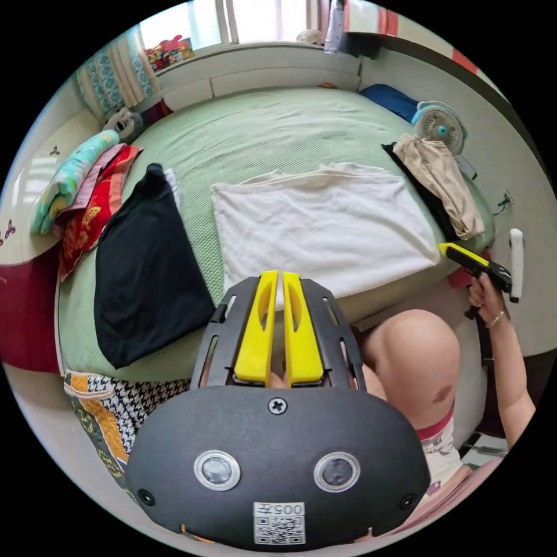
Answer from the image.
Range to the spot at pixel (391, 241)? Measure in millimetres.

314 millimetres

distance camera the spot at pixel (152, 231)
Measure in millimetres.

276 millimetres

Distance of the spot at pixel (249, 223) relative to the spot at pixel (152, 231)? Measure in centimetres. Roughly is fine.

22 centimetres

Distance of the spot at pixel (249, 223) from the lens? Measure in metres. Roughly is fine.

0.33 metres

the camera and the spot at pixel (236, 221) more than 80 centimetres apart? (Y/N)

N

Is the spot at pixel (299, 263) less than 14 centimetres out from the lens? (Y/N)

N

